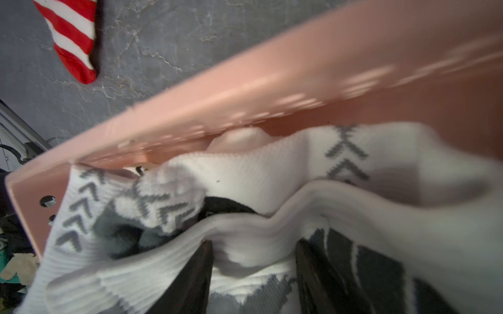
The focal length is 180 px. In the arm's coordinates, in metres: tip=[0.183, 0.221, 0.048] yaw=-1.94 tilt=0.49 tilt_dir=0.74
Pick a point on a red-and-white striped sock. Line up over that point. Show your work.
Red-and-white striped sock: at (69, 15)
Spot straight below the gripper: (253, 253)
Offset right in the image ≈ -0.198 m
Offset up in the image ≈ 0.144 m
Image right, in the arm's axes = (cos(yaw), sin(yaw)) = (cos(-1.94), sin(-1.94)) = (-0.361, -0.933)
Image up, in the arm's axes = (-sin(yaw), cos(yaw)) = (0.933, -0.361)
Move = offset right · image right + offset up · image up = -0.198 · (-0.361, -0.933) + 0.144 · (0.933, -0.361) = (0.206, 0.133) m
Goal = tip + move = (0.183, 0.221) + (0.206, 0.133) = (0.389, 0.354) m
Distance to move = √(0.206² + 0.133²) = 0.245 m
Lined up before moving (within 0.02 m)? 0.245 ≥ 0.02, so no
